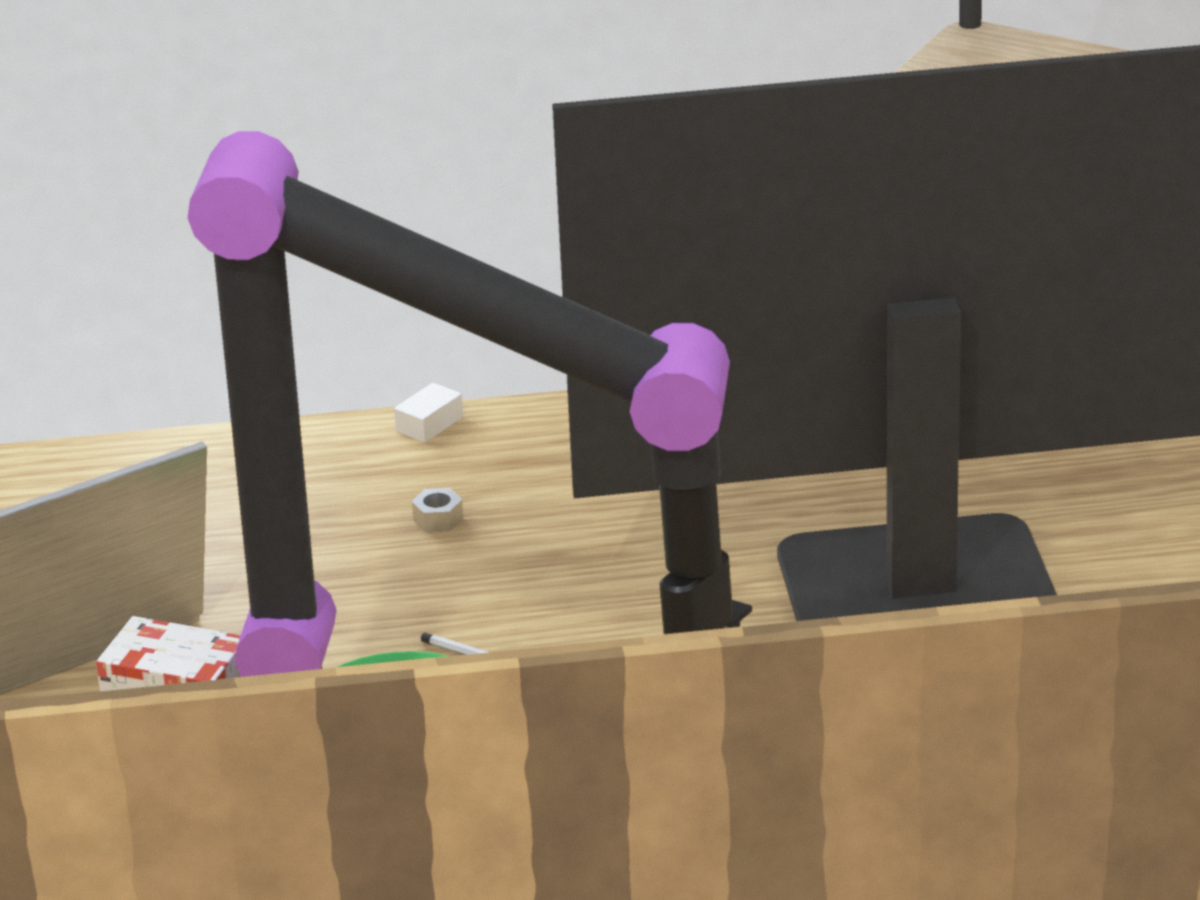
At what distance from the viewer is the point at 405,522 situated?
3.036 metres

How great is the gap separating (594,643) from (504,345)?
0.280 m

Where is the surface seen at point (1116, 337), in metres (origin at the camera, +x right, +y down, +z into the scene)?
(0.422, -0.092, 2.811)

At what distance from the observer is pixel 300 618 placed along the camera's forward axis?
2528 mm

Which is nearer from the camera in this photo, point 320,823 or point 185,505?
point 320,823

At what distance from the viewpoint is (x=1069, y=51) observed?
414.1 cm

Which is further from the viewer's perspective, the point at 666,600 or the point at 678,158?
the point at 678,158

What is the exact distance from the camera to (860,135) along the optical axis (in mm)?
2685

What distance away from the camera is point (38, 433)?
437.3 centimetres

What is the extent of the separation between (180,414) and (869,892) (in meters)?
2.229

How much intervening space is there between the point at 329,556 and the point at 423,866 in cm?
76.5

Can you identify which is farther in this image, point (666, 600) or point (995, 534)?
point (995, 534)

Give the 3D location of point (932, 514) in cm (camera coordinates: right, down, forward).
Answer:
(27.5, 5.3, 284.7)

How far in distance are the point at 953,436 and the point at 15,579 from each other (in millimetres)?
767

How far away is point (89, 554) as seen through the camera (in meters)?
2.782

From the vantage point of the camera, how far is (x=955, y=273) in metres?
2.760

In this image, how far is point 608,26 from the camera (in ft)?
17.525
